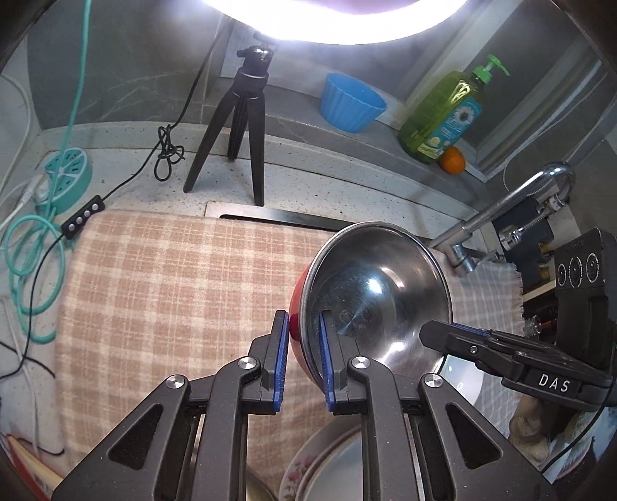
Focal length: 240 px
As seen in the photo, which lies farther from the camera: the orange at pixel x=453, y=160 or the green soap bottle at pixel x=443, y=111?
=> orange
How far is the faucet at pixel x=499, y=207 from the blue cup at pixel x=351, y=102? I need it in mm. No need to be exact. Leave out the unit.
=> 282
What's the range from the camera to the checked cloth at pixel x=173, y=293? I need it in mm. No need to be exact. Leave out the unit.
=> 205
